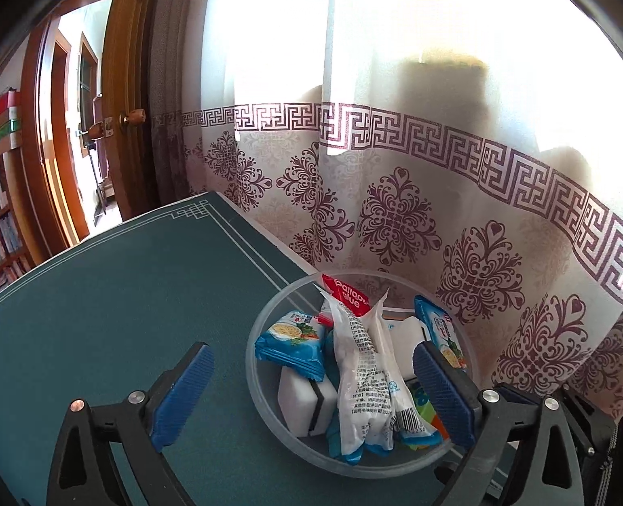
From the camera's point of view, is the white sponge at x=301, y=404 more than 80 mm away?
yes
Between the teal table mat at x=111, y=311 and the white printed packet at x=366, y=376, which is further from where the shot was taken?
teal table mat
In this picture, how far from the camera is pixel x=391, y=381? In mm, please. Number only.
132
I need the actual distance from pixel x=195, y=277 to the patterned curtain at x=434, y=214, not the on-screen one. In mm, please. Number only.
317
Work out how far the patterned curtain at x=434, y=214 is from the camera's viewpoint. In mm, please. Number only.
275
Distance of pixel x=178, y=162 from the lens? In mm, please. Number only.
811
